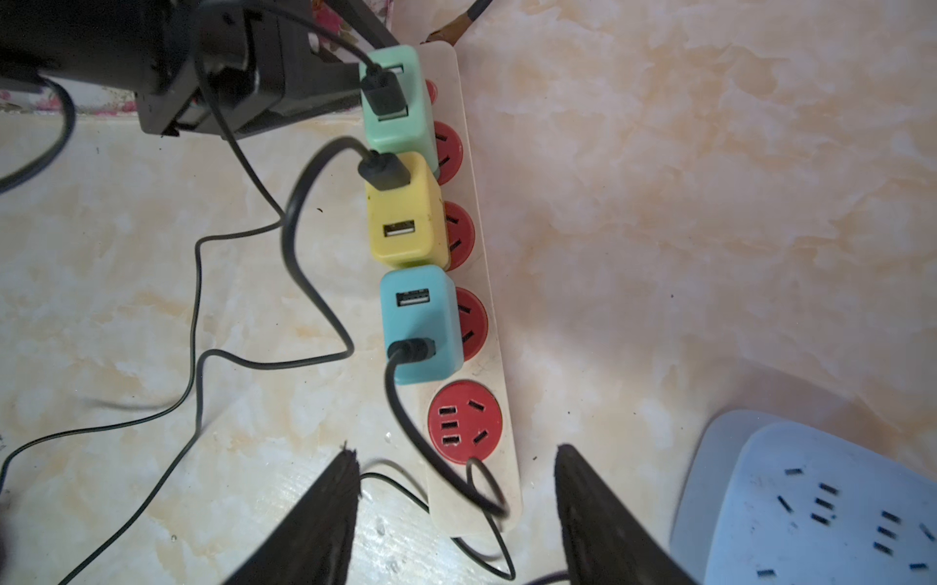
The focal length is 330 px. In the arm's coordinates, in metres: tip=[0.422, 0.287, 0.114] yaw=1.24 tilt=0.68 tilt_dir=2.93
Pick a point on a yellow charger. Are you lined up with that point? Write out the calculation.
Yellow charger: at (405, 212)
Spot straight below the gripper: (471, 423)
Error right in the image ≈ -0.023 m
Error up in the image ≈ 0.081 m
Image right, in the arm's axes = (cos(yaw), sin(yaw)) = (cos(1.24), sin(1.24)) = (0.325, 0.946)
Image up, in the arm's axes = (-sin(yaw), cos(yaw)) = (-0.946, 0.325)
Move = error right * image right + error up * image up = -0.023 * (0.325, 0.946) + 0.081 * (-0.946, 0.325) = (-0.084, 0.005) m
Target = tip + move = (0.422, 0.287) + (-0.084, 0.005) = (0.338, 0.292) m
Distance to move = sqrt((-0.084)^2 + 0.005^2) = 0.084 m
Lined up (within 0.02 m)? 0.084 >= 0.02, so no
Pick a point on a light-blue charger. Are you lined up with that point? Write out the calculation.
Light-blue charger: at (417, 291)
Spot straight below the gripper: (471, 423)
Error right in the image ≈ -0.017 m
Error up in the image ≈ 0.052 m
Image right, in the arm's axes = (cos(yaw), sin(yaw)) = (cos(1.24), sin(1.24)) = (0.325, 0.946)
Image up, in the arm's axes = (-sin(yaw), cos(yaw)) = (-0.946, 0.325)
Move = error right * image right + error up * image up = -0.017 * (0.325, 0.946) + 0.052 * (-0.946, 0.325) = (-0.055, 0.001) m
Target = tip + move = (0.422, 0.287) + (-0.055, 0.001) = (0.367, 0.288) m
Distance to move = sqrt((-0.055)^2 + 0.001^2) = 0.055 m
Lined up (within 0.02 m)? 0.055 >= 0.02, so no
